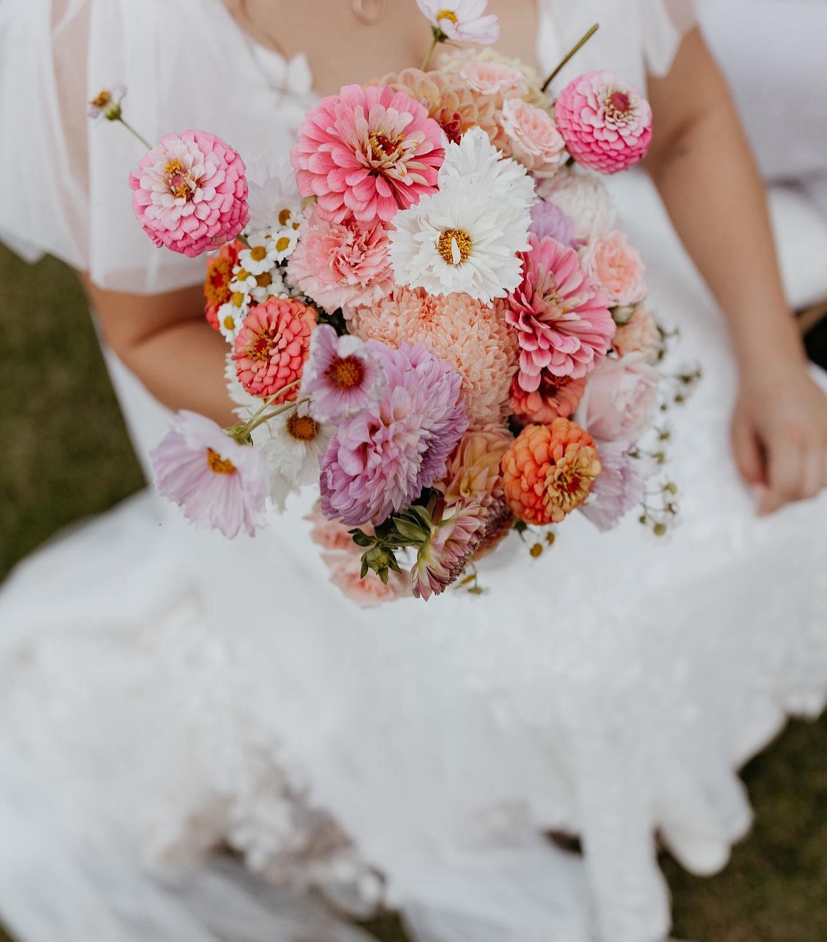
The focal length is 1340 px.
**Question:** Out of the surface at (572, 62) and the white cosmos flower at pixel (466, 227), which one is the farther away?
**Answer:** The surface at (572, 62)

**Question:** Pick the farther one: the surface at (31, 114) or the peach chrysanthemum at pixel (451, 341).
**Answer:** The surface at (31, 114)

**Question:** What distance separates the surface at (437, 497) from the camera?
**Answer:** Approximately 75.0 cm

